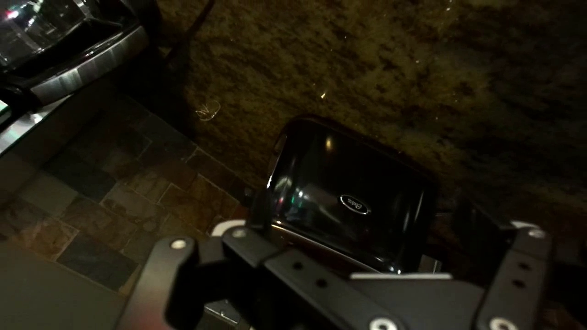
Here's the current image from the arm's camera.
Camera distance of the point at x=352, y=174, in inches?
approximately 17.8 inches
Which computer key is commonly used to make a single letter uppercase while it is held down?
The Shift key
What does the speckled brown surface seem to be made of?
It seems to be made of polished stone, such as granite.
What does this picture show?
A gripper reaches toward a glossy black appliance on a dark speckled counter, with a shiny metallic item and a tiled wall nearby.
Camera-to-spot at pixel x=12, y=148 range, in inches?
approximately 15.2 inches
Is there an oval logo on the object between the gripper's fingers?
Yes, there is a small oval logo on it.
